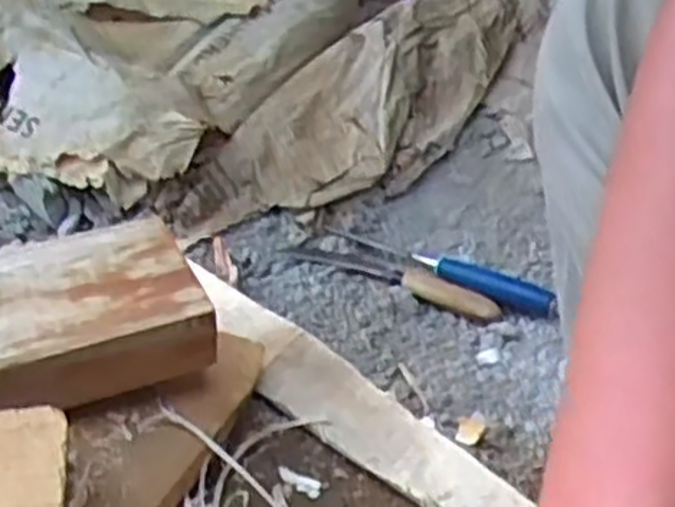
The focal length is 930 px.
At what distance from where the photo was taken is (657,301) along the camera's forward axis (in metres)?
0.27

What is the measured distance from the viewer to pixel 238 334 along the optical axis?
0.75 meters

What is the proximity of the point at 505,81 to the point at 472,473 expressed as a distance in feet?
1.41

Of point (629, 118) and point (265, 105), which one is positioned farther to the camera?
point (265, 105)

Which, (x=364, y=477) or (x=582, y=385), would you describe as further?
(x=364, y=477)

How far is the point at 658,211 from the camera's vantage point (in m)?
0.28

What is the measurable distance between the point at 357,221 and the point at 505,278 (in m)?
0.15

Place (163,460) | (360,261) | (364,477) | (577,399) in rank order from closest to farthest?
(577,399), (163,460), (364,477), (360,261)

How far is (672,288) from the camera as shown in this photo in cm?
26.8

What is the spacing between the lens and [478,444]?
71.4cm

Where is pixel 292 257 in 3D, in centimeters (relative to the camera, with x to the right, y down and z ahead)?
(-4.2, 0.3, 86.7)

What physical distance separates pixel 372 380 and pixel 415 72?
1.115 feet

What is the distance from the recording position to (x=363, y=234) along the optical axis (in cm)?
88.8

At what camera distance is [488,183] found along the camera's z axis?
901 millimetres

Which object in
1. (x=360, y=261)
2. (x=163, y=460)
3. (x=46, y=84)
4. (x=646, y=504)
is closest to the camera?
(x=646, y=504)

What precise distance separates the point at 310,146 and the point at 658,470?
2.313ft

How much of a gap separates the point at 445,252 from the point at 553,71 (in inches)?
18.42

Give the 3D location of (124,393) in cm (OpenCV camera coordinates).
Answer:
(-14.5, 9.6, 62.8)

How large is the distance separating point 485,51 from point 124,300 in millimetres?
488

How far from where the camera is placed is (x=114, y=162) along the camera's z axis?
2.923 feet

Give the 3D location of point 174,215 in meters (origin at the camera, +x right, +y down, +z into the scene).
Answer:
(-0.158, -0.037, 0.897)

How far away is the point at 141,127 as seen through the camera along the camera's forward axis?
87.6 cm
